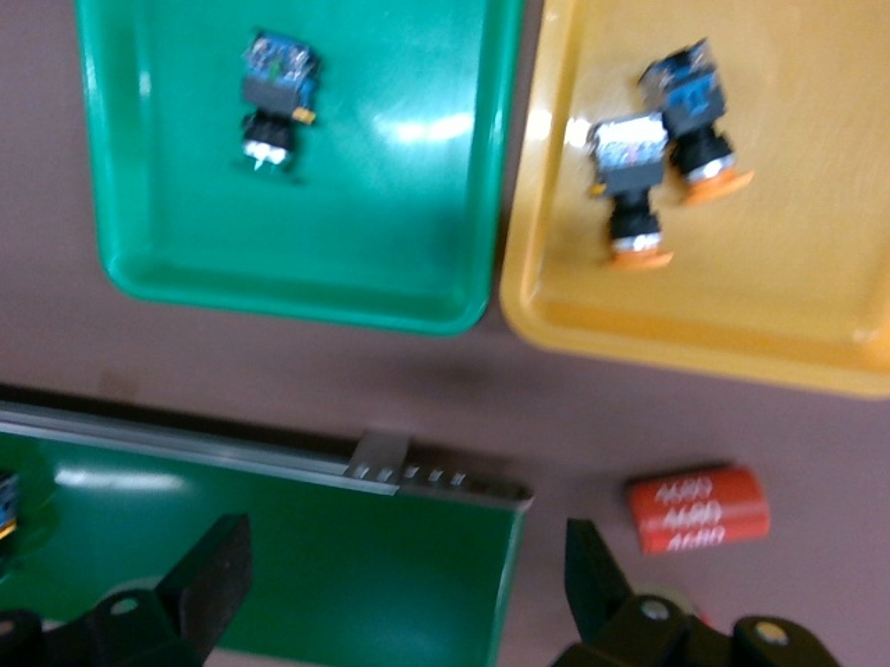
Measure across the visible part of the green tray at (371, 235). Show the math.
True size ~ 25.2 cm
Opposite edges: (92, 167), (501, 167)
Size in pixels = 501 - 92 = 409 px
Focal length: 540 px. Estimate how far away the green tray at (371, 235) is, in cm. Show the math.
Depth = focal length * true size / size in pixels = 540 * 25.2 / 409 = 33.3 cm
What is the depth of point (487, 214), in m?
0.319
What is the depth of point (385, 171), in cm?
33.8
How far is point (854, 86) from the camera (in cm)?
30.0
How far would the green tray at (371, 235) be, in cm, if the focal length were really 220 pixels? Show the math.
Depth = focal length * true size / size in pixels = 220 * 25.2 / 409 = 13.6 cm
